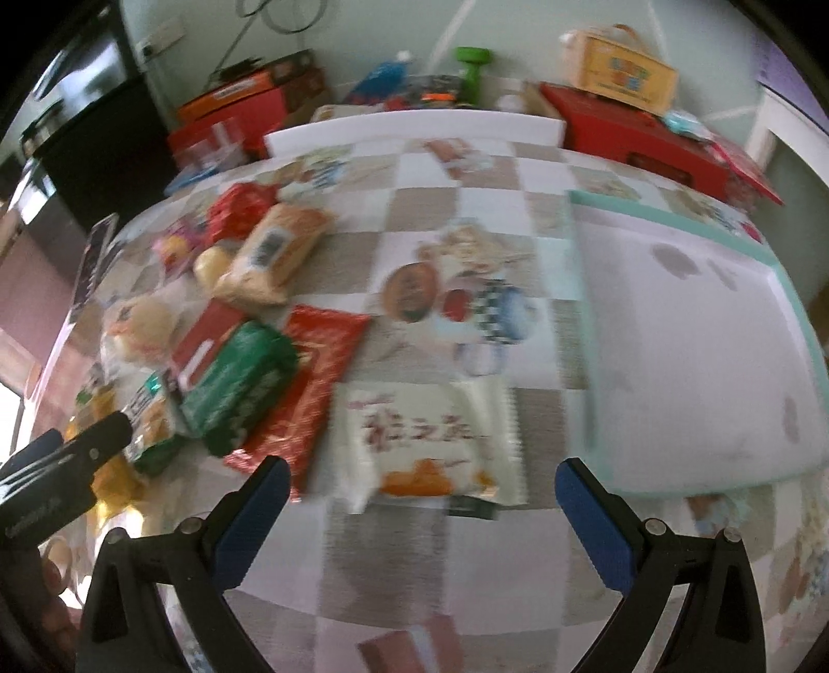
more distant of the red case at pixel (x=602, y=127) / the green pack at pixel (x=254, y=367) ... red case
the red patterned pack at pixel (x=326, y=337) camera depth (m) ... 0.187
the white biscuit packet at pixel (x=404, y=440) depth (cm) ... 15.1
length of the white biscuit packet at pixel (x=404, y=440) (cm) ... 9.7
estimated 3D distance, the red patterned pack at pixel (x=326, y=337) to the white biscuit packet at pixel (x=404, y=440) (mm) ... 80
